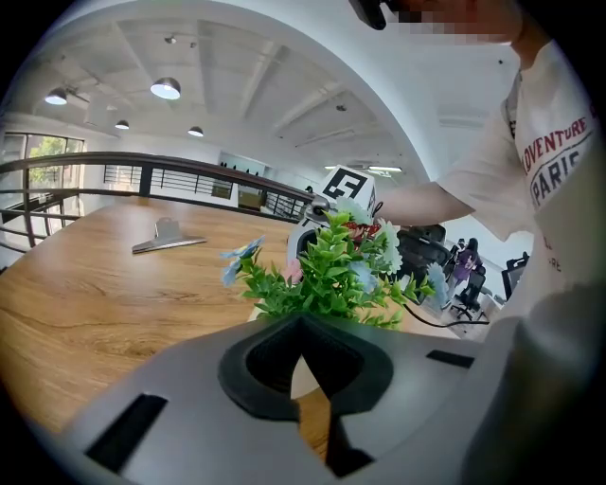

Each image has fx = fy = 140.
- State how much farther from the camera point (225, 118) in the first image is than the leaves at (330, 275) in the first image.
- 3378 mm
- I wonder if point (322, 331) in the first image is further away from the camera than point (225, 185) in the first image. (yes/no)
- no
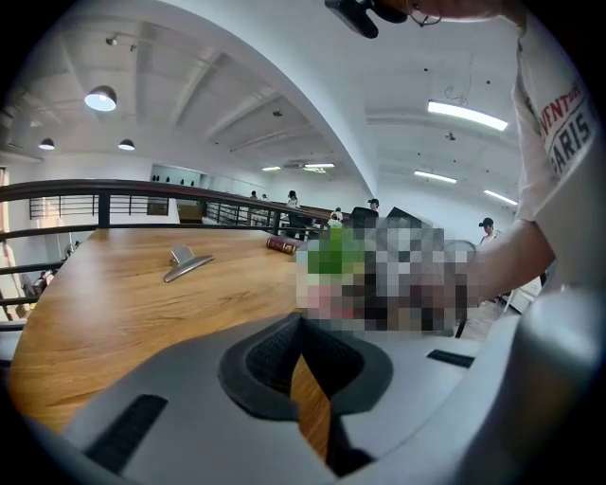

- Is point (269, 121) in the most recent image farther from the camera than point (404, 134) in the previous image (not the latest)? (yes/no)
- yes
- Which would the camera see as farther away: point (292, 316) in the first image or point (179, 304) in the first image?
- point (179, 304) in the first image
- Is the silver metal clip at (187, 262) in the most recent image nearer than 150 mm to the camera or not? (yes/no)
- no
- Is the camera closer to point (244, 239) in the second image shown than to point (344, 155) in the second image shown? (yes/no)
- yes
